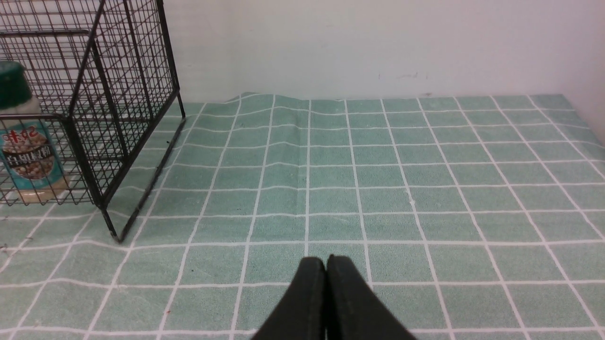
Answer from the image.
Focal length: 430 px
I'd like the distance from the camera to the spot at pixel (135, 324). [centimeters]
It's 30.0 cm away.
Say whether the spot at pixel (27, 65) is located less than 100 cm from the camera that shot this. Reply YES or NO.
YES
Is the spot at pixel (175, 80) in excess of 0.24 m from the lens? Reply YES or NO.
YES
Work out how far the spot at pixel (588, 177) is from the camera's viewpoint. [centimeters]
About 42.8 cm.
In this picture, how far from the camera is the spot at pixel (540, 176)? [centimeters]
Estimated at 43.3 cm.
